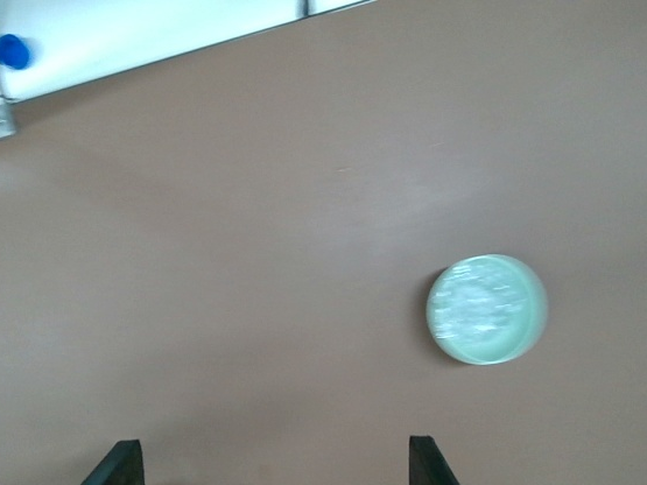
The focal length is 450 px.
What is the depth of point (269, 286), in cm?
60.1
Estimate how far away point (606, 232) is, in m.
0.606
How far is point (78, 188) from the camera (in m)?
0.593
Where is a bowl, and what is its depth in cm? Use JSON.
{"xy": [489, 309], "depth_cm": 58.3}
